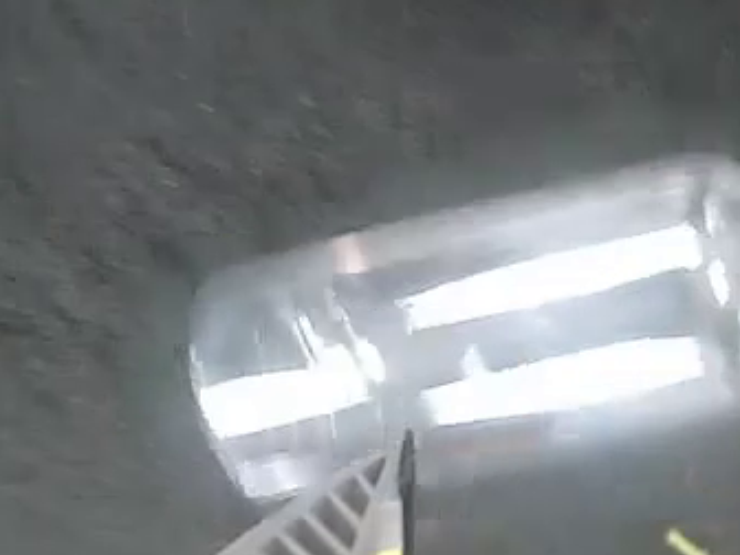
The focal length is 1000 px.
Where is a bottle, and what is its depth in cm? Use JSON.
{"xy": [523, 331], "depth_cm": 19.6}
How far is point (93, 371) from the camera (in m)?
0.219
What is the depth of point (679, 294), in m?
0.187
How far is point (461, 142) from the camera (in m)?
0.185
